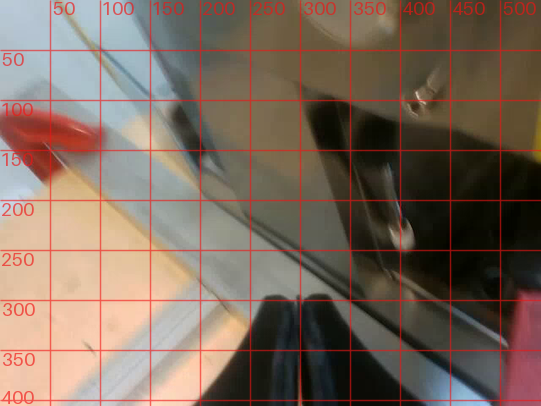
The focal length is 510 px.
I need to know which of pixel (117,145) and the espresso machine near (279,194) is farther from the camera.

Pixel (117,145) is further away.

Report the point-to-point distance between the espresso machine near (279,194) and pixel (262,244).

~6.4 cm

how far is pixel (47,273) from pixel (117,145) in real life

It comes to 13.3 cm.

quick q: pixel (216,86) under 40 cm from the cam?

Yes.

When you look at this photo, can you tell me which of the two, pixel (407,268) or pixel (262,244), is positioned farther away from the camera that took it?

Probably pixel (262,244).

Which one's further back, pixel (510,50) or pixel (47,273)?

Looks like pixel (47,273).

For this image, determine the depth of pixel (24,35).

Somewhere near 62.1 cm.

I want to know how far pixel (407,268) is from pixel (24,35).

They're about 55.0 cm apart.

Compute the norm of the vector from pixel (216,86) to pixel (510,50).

approx 16.9 cm

